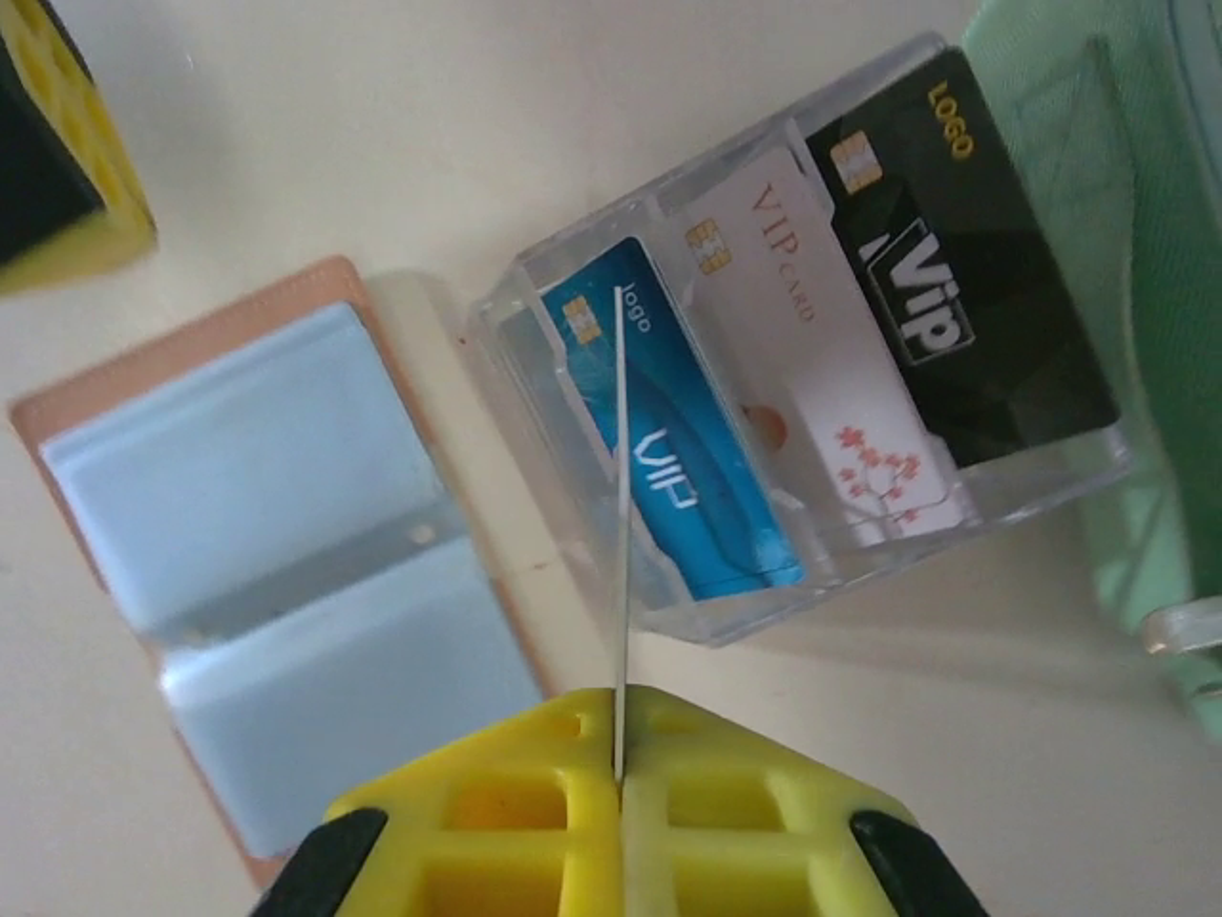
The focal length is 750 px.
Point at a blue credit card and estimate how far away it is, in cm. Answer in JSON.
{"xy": [697, 495], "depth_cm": 18.4}
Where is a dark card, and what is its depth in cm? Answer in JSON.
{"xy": [936, 228], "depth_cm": 15.7}
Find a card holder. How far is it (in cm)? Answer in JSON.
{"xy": [243, 478], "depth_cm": 20.3}
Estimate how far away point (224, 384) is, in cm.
20.3
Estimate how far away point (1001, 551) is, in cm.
22.4
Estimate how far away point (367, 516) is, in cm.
20.5
